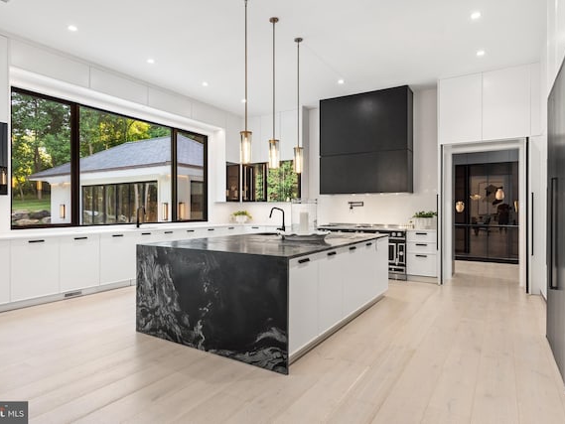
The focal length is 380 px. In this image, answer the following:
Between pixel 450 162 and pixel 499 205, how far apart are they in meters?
2.70

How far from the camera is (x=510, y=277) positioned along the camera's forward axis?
6.14 m

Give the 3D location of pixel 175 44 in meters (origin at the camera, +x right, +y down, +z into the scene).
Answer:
(-1.29, -2.02, 4.56)

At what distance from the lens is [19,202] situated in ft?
15.7

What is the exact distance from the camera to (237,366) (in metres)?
2.65

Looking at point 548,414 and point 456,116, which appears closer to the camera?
point 548,414

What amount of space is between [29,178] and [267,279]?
404cm

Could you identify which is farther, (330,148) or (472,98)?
(330,148)

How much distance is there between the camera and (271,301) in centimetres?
259

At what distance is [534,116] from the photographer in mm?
5163

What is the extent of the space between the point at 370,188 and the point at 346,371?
4.10 metres

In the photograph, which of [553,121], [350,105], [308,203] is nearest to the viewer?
[553,121]

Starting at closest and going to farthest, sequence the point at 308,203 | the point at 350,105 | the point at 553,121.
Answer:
the point at 553,121 → the point at 308,203 → the point at 350,105

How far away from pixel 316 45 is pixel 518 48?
2.50 meters

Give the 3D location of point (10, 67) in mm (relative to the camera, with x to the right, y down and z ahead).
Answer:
(-3101, -1652, 4288)

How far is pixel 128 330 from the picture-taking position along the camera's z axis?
346 centimetres

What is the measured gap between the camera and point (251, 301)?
268 centimetres

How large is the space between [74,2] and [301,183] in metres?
4.47

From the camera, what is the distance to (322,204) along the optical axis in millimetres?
7199

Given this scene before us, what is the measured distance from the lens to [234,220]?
8.04 metres

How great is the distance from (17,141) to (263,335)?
4.23 meters

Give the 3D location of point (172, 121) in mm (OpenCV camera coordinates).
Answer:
(-1950, -1598, 6695)

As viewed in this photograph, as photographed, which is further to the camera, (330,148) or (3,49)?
(330,148)
